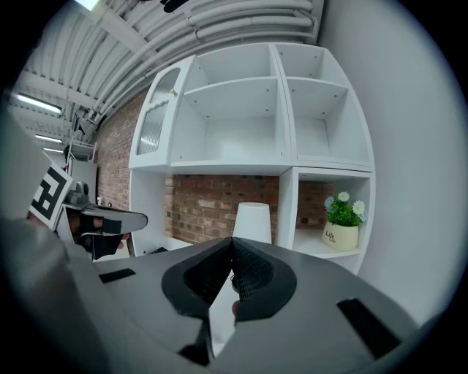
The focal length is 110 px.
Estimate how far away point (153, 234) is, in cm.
56.5
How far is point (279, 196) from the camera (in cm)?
46.0
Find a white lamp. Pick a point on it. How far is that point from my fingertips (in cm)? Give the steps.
Where the fingertips would meet: at (225, 236), depth: about 10.7 cm
White lamp: at (252, 220), depth: about 35.1 cm
Forward = object depth - fingertip depth = 35.1 - 10.7 = 24.4 cm
Right of the fingertips: about 7.3 cm
Down from the fingertips: about 6.5 cm
Total distance = sqrt(forward^2 + right^2 + down^2) = sqrt(24.4^2 + 7.3^2 + 6.5^2) = 26.3 cm
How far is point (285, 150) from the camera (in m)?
0.286
